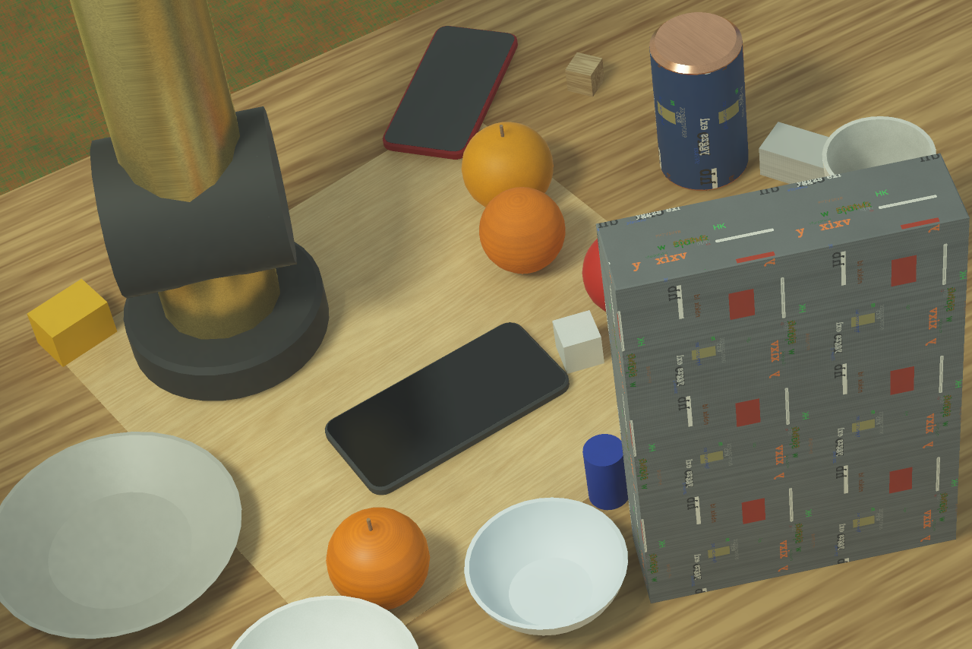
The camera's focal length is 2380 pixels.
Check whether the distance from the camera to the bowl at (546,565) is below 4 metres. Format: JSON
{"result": true}
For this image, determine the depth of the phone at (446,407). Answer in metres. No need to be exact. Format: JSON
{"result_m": 1.6}
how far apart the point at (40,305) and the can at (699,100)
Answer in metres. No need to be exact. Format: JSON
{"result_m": 0.5}
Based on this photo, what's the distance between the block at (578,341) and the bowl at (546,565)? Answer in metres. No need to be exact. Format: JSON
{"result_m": 0.2}
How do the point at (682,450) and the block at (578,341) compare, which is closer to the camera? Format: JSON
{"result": "point at (682,450)"}
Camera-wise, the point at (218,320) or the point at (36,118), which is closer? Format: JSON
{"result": "point at (218,320)"}
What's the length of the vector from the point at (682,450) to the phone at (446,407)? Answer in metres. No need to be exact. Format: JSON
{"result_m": 0.3}
